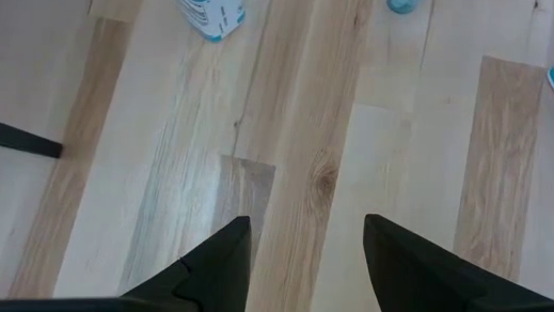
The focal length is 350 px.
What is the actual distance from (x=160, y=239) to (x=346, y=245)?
12.9cm

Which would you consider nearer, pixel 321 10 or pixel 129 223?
pixel 129 223

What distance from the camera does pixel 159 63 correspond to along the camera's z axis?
26.2cm

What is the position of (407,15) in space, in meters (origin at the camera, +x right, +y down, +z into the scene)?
(0.099, -0.106, 0.266)

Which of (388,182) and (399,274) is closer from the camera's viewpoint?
(399,274)

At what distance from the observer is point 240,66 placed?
26.1 centimetres

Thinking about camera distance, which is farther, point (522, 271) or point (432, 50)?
point (432, 50)

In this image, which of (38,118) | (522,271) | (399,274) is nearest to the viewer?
(399,274)

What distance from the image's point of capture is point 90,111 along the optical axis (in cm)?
25.6

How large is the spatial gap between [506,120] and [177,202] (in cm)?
24.3

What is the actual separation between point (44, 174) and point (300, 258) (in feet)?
0.635

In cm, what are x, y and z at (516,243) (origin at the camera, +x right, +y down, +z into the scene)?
(16.4, 6.0, 23.3)

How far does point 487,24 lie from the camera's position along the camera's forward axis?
26.3 cm

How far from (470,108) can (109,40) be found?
274mm

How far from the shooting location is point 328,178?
0.244m

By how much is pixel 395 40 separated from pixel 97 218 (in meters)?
0.253

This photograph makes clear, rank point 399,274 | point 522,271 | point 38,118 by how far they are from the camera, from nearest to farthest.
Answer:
1. point 399,274
2. point 522,271
3. point 38,118

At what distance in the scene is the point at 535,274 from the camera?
0.229m

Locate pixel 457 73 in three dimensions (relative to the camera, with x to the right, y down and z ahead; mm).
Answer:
(133, -61, 257)

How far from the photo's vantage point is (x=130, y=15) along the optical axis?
0.885 ft

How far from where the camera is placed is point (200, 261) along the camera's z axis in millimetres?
73

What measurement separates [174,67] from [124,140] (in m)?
0.065

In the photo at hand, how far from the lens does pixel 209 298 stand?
0.061 meters
